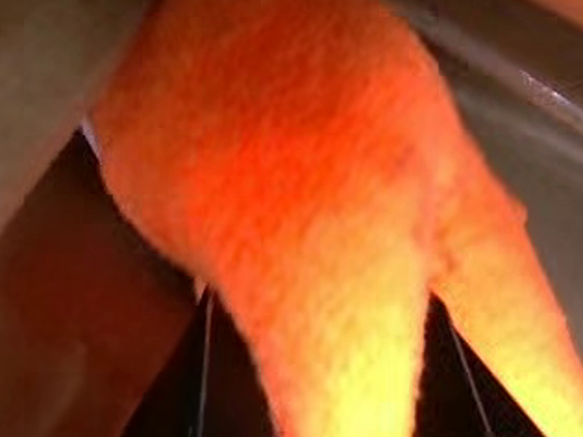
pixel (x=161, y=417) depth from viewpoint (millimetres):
59
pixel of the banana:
Can't see any banana
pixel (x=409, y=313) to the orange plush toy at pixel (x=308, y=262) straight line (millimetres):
11
